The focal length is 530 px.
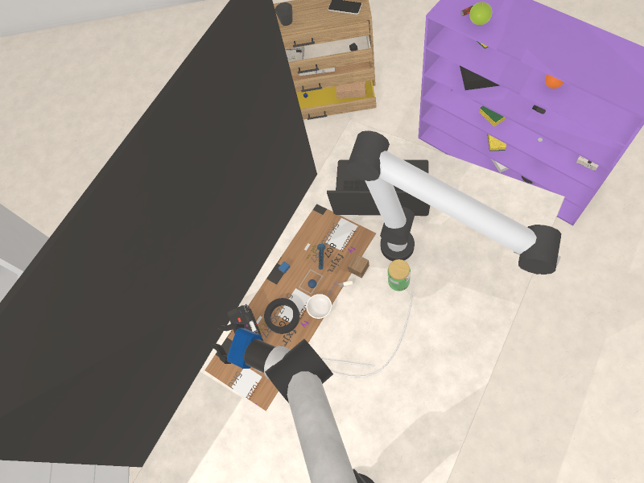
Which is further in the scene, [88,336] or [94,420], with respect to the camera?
[94,420]

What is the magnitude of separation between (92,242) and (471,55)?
1.62 m

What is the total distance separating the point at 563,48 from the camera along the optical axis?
6.252 feet

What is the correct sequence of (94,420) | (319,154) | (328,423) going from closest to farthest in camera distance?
(328,423) < (94,420) < (319,154)

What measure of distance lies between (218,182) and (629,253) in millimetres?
1863

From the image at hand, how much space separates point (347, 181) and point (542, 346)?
1166mm

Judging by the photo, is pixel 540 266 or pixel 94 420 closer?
pixel 540 266

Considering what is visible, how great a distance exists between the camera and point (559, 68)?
187.2 centimetres

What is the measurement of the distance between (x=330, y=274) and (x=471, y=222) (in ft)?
1.96

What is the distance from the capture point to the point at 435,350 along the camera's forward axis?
158.7 centimetres

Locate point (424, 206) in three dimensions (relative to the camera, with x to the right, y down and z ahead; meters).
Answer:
(0.325, -0.111, 1.683)

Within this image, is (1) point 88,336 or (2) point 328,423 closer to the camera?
(2) point 328,423

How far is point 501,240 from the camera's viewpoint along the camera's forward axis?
1247 millimetres

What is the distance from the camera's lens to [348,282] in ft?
5.56

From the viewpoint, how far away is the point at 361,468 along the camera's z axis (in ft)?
4.86

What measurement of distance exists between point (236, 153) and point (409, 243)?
2.138 feet

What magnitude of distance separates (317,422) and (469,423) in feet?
2.10

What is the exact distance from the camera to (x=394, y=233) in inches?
60.82

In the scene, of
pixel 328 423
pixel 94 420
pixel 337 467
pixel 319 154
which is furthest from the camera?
pixel 319 154

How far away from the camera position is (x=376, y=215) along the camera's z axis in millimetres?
1792

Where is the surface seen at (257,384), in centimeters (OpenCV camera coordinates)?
(-19.7, 43.4, 161.3)

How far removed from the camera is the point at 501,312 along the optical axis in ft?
5.28

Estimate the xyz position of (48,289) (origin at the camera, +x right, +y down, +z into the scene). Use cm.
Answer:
(-65.0, 11.4, 126.4)
